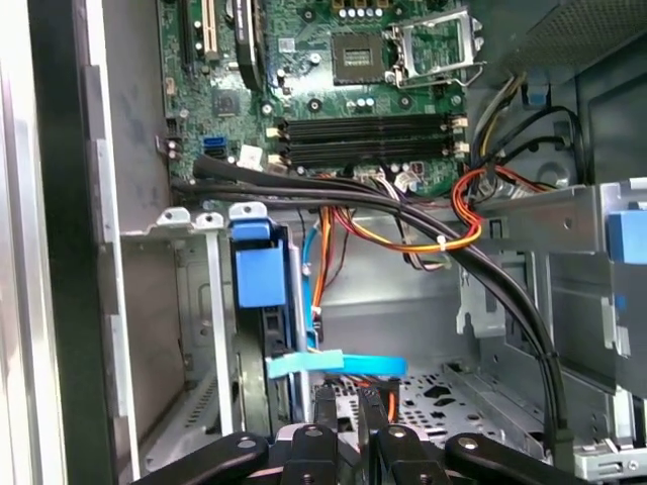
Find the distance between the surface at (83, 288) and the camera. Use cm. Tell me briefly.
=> 16.5 centimetres from the camera.
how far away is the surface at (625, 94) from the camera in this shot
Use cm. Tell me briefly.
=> 30.0 centimetres from the camera.
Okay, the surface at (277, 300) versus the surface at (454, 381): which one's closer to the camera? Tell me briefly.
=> Closer: the surface at (277, 300)
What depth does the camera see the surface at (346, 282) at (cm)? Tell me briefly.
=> Around 34.7 centimetres.
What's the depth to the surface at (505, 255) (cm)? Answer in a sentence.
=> The depth is 29.0 centimetres.
